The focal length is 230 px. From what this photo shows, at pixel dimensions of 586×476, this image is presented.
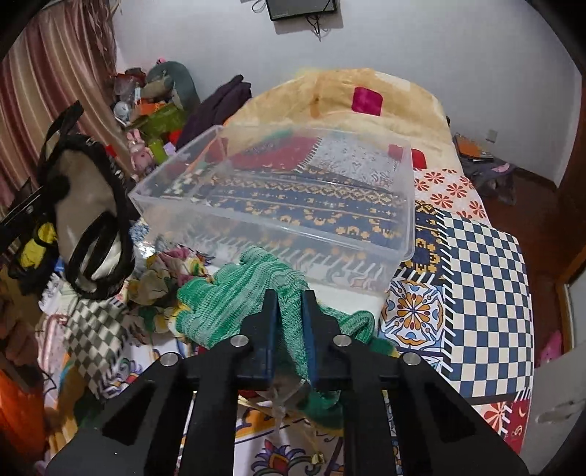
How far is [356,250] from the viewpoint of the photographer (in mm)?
122

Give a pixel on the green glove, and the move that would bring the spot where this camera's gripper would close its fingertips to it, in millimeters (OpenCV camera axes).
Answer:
(234,297), offset (-29, -8, -14)

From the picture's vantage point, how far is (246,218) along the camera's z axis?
0.146 metres

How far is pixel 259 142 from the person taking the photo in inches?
11.09

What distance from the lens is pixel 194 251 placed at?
0.785 feet

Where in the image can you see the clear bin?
[403,204]

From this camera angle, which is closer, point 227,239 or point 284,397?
point 284,397

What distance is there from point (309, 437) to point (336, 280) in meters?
0.117

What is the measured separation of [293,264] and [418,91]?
0.722 metres

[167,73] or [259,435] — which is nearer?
[259,435]

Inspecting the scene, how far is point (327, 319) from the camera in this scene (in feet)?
0.296

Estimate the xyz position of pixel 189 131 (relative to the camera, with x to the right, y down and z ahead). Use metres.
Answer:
(-0.383, -0.441, 0.758)

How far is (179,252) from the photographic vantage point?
18.6 centimetres

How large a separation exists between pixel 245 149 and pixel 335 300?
9.69 inches

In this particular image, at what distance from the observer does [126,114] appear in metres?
1.284

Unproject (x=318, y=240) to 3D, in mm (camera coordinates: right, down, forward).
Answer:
(18, -1, 129)

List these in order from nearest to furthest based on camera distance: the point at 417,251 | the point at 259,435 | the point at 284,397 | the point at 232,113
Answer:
1. the point at 284,397
2. the point at 259,435
3. the point at 417,251
4. the point at 232,113

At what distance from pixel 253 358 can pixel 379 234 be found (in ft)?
0.602

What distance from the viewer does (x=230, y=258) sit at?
21.1 centimetres
